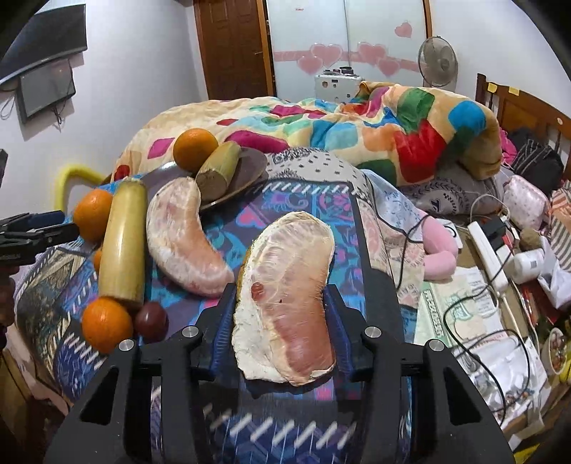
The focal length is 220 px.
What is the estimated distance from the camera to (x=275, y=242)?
115 mm

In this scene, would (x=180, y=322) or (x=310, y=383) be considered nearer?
(x=310, y=383)

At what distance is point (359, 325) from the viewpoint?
0.261 feet

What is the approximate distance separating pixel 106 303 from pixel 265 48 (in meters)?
2.131

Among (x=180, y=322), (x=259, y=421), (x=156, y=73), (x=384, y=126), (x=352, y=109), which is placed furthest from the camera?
(x=156, y=73)

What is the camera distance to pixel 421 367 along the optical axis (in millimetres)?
57

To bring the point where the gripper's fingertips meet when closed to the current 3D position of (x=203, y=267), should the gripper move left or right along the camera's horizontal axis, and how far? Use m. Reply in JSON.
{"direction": "left", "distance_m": 0.050}

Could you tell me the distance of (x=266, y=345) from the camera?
0.295 ft

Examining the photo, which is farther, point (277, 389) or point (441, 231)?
point (441, 231)

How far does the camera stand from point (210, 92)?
2260 mm

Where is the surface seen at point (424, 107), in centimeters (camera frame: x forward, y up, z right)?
(40.0, 33.0, 37.2)

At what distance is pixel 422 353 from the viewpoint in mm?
61

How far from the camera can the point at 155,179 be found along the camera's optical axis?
11.03 inches

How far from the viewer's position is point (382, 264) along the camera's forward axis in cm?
14.7

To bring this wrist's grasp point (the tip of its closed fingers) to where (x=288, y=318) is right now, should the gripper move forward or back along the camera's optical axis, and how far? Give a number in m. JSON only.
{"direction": "back", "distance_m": 0.033}

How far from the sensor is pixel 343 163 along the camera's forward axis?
269 mm

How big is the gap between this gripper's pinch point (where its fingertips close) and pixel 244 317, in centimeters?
3.6

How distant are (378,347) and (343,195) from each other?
6.42 inches

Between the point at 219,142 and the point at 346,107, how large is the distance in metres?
0.710

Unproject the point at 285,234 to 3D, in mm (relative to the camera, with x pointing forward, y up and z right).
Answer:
(118, 1, 4)

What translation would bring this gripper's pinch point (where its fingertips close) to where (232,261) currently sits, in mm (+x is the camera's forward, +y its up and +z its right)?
(30, 19, -35)

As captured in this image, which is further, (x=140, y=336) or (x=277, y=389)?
(x=140, y=336)

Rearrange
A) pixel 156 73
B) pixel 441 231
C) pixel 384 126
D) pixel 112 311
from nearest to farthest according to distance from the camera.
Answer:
pixel 112 311
pixel 441 231
pixel 384 126
pixel 156 73

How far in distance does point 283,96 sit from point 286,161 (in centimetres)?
189.5

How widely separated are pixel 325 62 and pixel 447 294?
6.572 ft

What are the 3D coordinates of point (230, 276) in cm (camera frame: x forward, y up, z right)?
(13.9, -2.6, -3.2)

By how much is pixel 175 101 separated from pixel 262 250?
2.484m
